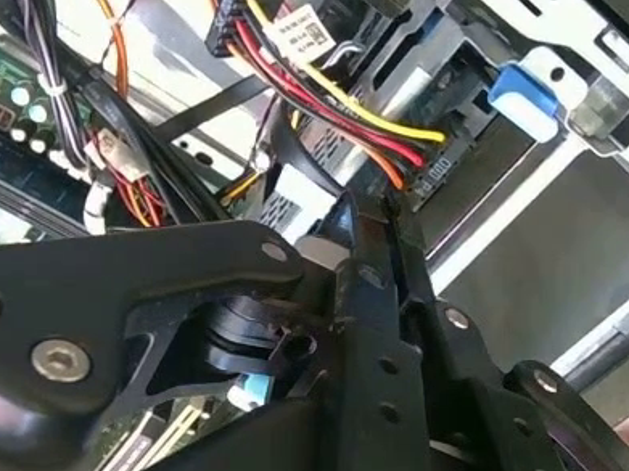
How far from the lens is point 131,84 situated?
1.003 feet

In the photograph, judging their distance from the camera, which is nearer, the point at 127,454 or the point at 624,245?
the point at 624,245

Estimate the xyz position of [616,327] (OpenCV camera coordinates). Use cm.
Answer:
(8.0, 2.4, 16.6)

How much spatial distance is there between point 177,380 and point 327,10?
0.19 metres

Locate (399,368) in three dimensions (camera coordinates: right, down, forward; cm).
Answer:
(1.2, 1.9, 8.9)

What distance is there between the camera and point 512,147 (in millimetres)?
157

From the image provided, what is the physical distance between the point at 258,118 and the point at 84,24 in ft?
0.28

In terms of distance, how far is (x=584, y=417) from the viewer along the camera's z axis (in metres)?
0.11

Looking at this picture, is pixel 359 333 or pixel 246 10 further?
pixel 246 10

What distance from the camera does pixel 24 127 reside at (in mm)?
288

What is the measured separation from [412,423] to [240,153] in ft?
0.83

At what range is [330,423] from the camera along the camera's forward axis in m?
0.08

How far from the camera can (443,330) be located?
0.384ft

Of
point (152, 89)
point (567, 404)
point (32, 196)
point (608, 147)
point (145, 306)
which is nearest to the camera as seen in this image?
point (145, 306)

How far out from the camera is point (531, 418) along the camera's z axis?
0.307ft

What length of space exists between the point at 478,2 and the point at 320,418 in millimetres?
121

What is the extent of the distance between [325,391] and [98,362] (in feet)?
0.10

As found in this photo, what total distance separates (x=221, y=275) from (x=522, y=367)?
0.06 metres

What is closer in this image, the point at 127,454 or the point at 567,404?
the point at 567,404

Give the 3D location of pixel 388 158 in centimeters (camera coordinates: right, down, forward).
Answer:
(1.8, -1.8, 15.5)

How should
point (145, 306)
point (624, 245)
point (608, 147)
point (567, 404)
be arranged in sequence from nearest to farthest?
point (145, 306), point (567, 404), point (608, 147), point (624, 245)

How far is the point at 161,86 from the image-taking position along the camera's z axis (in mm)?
307

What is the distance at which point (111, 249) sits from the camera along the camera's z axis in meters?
0.09
